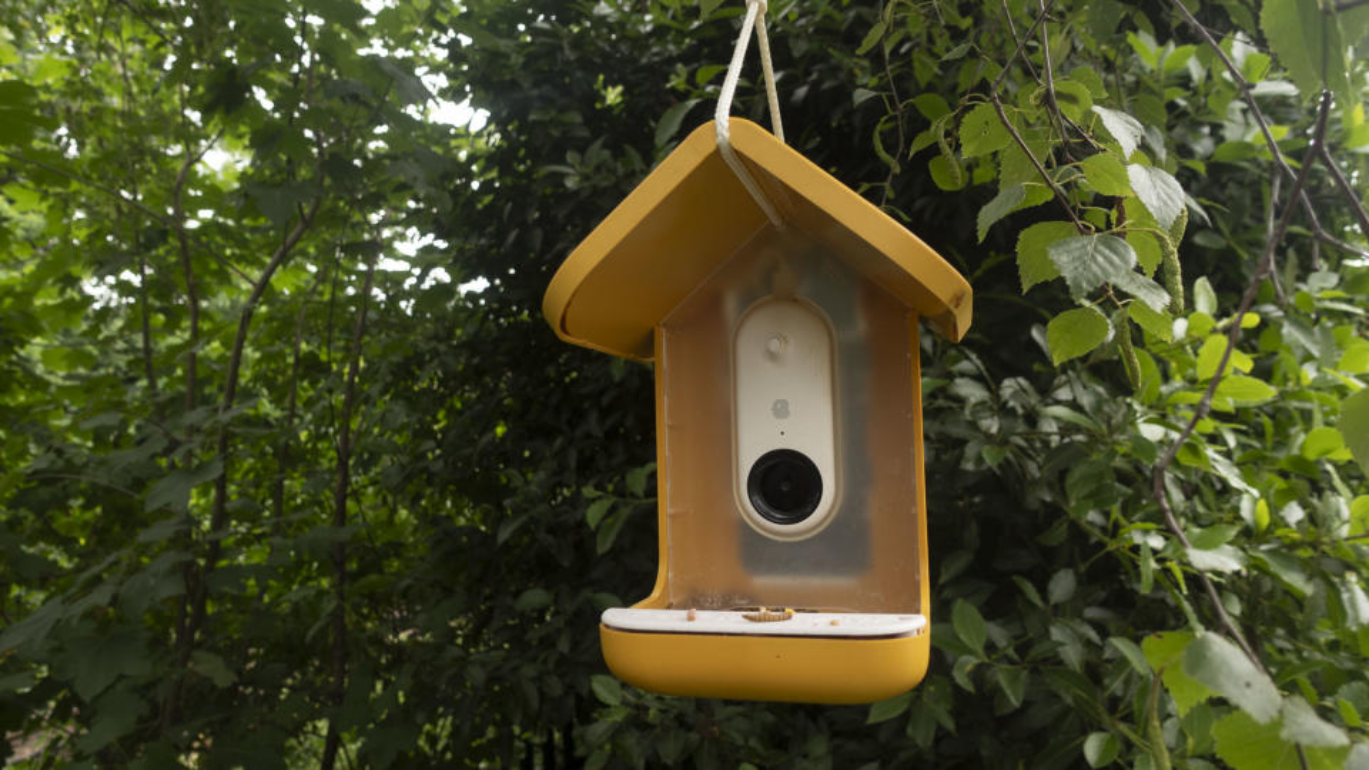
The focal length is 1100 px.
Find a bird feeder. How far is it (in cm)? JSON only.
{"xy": [770, 424], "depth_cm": 47.8}
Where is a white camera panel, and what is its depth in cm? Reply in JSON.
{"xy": [785, 418], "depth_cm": 47.6}
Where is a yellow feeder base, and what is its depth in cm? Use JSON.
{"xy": [767, 666], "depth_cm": 39.2}
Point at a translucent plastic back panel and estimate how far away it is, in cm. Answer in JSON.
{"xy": [860, 442], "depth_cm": 47.1}
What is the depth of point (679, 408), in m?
0.50
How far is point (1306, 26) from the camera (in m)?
0.27
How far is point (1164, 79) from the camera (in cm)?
65.9
